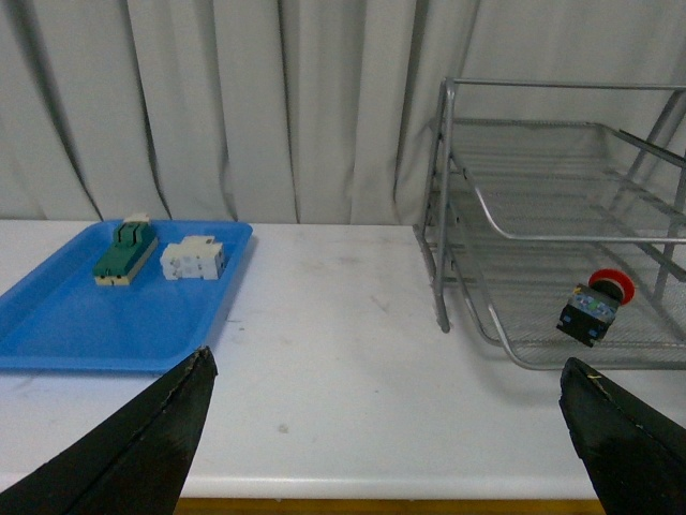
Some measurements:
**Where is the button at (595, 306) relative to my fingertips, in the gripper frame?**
Right: 20.6 cm / down: 14.2 cm / forward: 21.6 cm

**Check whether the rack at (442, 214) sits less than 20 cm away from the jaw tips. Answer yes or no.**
No

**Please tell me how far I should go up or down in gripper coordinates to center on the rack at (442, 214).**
Down: 13.6 cm

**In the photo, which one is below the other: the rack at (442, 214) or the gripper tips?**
The gripper tips

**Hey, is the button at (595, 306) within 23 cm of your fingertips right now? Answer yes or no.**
No

